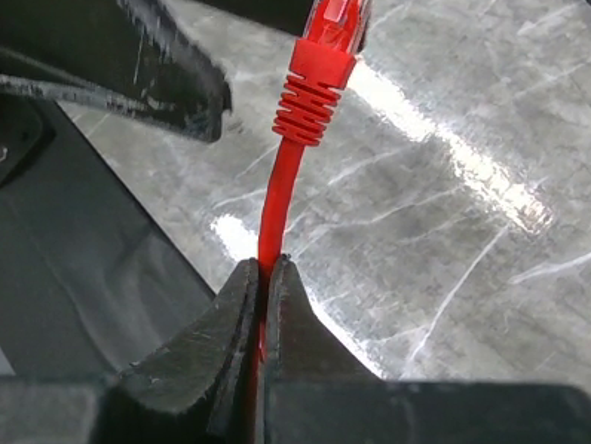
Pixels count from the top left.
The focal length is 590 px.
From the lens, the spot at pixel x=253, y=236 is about 303 millimeters away.
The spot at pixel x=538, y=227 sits 253 millimeters from the camera.
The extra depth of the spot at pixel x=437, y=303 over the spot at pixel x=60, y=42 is 152 millimeters.
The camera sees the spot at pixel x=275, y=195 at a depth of 137 millimeters.
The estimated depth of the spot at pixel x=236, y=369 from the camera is 82 millimeters.
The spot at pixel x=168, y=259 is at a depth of 317 millimeters.
